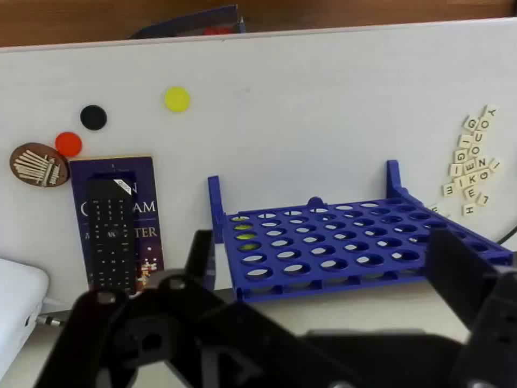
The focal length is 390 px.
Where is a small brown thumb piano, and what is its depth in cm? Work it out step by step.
Location: (39, 165)
Opposite edges: (35, 186), (44, 144)
Apparent size = sqrt((44 - 35)**2 + (186 - 144)**2) = 43 px
Real size ~ 5.5 cm
Distance from the camera = focal length * real size / apparent size = 390 * 5.5 / 43 = 49.9 cm
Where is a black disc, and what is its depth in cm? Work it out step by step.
Location: (93, 117)
Opposite edges: (79, 118), (107, 118)
Apparent size = 107 - 79 = 28 px
Real size ~ 3.4 cm
Distance from the camera = focal length * real size / apparent size = 390 * 3.4 / 28 = 47.4 cm
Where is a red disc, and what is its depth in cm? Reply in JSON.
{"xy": [68, 143], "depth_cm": 51.7}
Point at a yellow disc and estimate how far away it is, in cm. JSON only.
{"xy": [176, 98], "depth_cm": 52.3}
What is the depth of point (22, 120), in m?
0.50
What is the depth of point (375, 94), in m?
0.56
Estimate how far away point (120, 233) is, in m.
0.51
